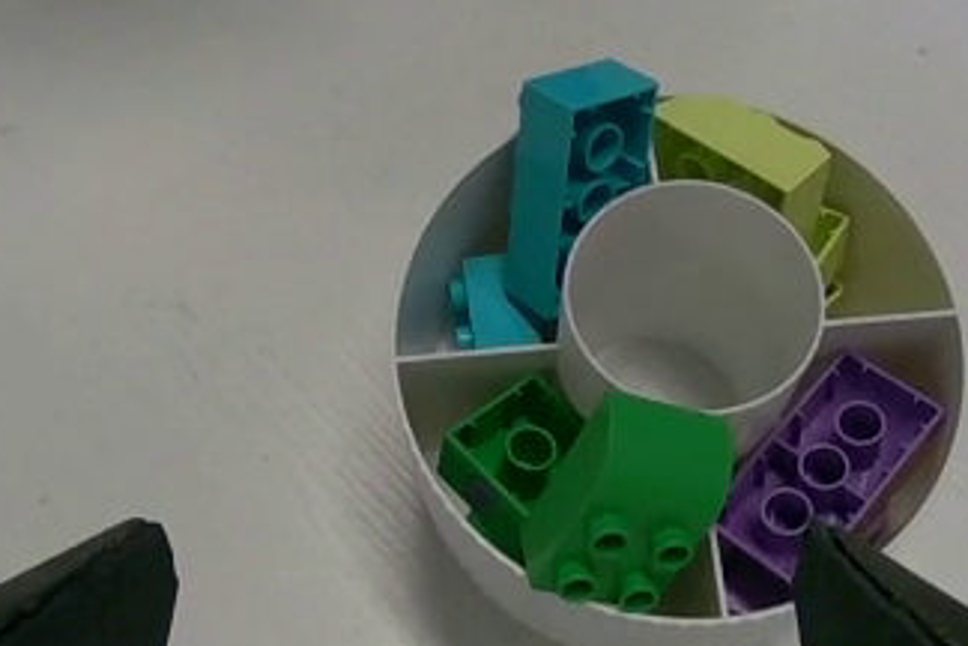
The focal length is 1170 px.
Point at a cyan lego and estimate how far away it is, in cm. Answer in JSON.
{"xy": [581, 151], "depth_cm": 30.5}
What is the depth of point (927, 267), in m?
0.312
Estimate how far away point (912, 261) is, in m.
0.317
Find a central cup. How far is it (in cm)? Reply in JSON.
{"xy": [694, 291], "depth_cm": 30.0}
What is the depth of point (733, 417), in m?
0.268
